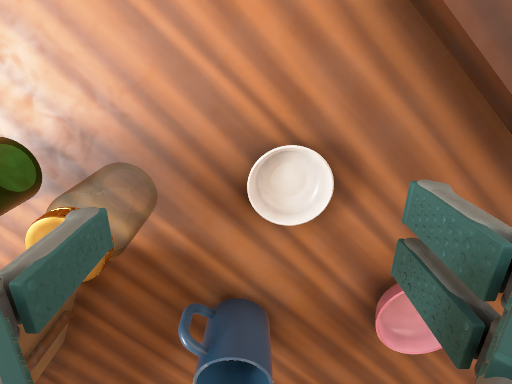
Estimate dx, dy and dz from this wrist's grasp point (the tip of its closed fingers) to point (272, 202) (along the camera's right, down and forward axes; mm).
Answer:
(17, -5, 181)

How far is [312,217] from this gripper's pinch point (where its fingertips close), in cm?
17.6

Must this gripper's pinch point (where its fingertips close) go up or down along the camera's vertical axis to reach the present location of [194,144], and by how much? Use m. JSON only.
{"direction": "up", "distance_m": 0.061}

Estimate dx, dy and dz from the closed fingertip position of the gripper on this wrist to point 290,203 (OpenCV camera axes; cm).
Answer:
(3.5, -0.4, 18.2)

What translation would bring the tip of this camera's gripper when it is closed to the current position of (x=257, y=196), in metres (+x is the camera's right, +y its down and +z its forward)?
(0.002, -0.011, 0.172)

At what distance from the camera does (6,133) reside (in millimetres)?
298

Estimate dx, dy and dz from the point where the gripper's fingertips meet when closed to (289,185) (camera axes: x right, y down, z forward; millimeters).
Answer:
(34, -22, 177)

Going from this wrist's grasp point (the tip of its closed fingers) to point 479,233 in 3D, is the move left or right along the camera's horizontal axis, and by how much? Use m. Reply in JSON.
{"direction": "right", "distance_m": 0.062}

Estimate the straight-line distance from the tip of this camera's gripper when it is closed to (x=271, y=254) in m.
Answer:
0.225

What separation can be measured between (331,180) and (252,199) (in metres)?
0.075

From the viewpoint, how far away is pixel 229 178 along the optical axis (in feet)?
1.024

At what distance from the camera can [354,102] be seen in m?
0.282

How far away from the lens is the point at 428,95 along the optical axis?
0.279 metres

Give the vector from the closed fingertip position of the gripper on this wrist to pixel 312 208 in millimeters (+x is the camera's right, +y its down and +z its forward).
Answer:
(56, 1, 173)

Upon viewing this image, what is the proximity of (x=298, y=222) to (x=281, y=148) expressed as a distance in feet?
0.249

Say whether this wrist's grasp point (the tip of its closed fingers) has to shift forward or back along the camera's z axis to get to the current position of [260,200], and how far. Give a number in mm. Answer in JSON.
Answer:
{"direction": "forward", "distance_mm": 174}

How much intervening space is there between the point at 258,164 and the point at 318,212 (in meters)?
0.074

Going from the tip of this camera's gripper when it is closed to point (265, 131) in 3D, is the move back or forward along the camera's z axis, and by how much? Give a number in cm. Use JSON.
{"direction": "forward", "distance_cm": 16.4}

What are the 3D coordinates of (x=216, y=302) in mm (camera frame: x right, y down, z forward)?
(-48, 134, 375)

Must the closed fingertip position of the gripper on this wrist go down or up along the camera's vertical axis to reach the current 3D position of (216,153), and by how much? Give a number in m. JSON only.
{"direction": "up", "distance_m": 0.053}
